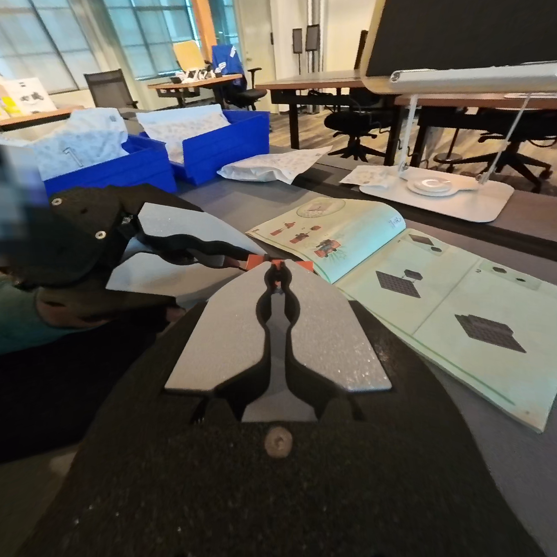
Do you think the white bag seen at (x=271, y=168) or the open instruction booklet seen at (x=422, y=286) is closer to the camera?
The open instruction booklet is in front.
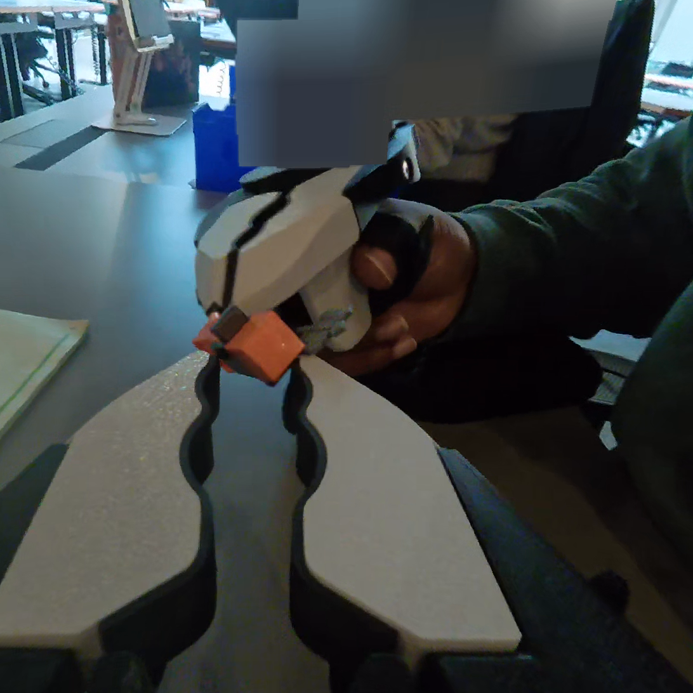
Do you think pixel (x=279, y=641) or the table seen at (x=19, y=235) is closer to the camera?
Pixel (x=279, y=641) is in front.
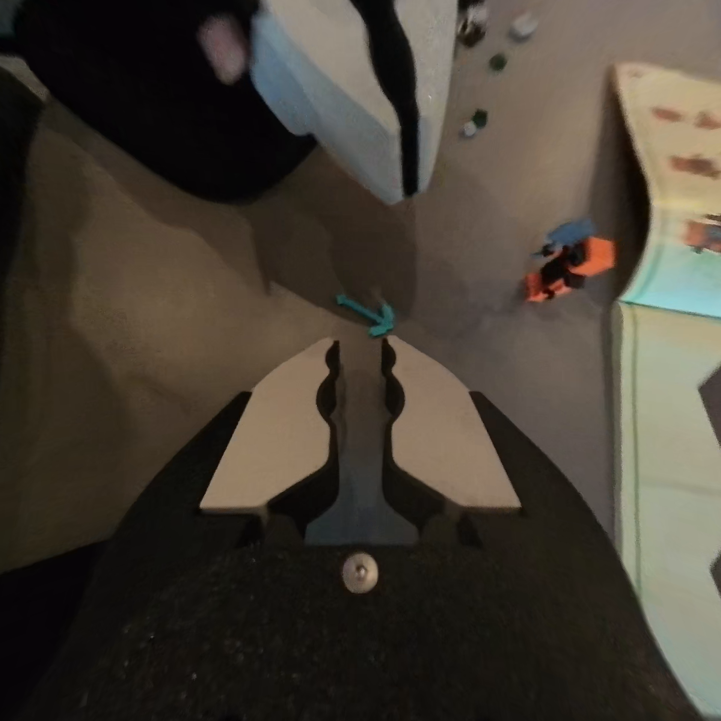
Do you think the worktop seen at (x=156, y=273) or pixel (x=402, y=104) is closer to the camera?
Pixel (x=402, y=104) is in front.
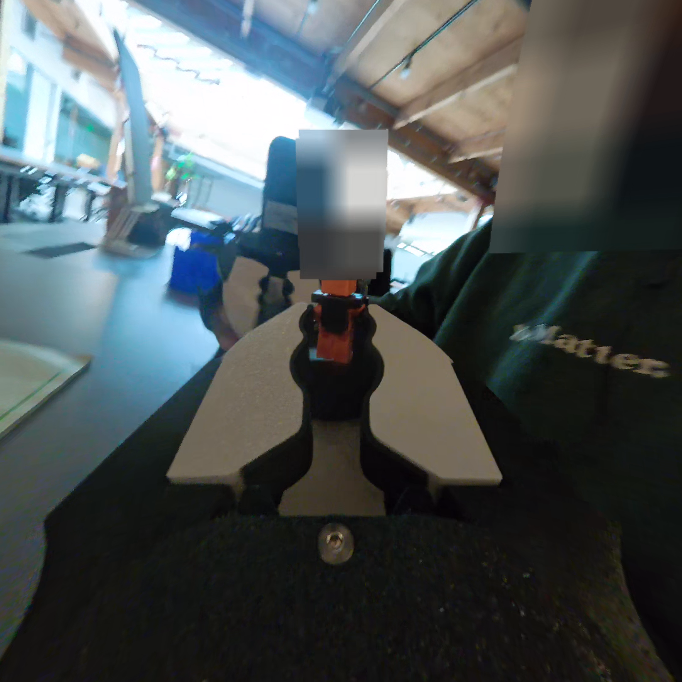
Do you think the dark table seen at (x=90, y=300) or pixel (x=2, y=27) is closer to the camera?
The dark table seen at (x=90, y=300) is in front.
